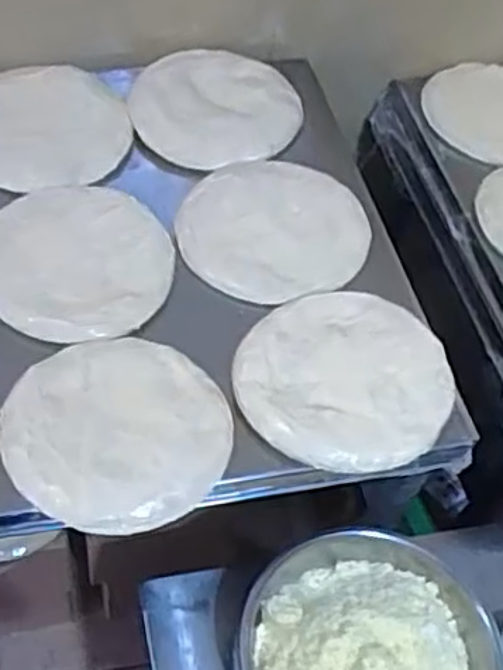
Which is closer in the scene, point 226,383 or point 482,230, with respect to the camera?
point 226,383

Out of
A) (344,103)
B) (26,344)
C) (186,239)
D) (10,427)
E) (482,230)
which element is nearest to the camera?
(10,427)

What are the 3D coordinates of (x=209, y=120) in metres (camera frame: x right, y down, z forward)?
(-0.055, -0.265, 1.050)

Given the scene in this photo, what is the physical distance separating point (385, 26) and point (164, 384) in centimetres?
83.8

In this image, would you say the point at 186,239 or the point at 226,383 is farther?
the point at 186,239

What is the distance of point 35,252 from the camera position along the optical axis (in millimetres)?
893

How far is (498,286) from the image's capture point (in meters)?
1.037

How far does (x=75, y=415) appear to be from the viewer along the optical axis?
75.7 cm

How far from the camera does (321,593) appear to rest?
888 mm

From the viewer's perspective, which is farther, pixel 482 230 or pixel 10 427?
pixel 482 230

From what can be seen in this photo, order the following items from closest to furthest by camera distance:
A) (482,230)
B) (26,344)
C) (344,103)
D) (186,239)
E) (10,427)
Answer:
(10,427) < (26,344) < (186,239) < (482,230) < (344,103)

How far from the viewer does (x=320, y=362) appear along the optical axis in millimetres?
817

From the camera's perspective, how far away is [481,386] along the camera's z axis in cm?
128.2

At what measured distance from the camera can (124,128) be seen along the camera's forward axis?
1032mm

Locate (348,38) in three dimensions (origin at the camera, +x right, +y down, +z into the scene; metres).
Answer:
(0.152, -0.470, 1.382)

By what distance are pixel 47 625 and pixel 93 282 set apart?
2.718 feet

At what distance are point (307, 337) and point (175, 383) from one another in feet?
0.480

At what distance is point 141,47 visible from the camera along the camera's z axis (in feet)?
3.922

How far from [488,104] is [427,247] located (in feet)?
0.672

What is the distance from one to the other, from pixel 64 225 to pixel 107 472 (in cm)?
33.0

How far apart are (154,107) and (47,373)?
41.8 cm

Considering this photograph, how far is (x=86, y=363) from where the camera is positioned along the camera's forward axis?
0.805 meters

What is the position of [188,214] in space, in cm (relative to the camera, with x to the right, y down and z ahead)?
(-7.5, -13.7, 95.5)
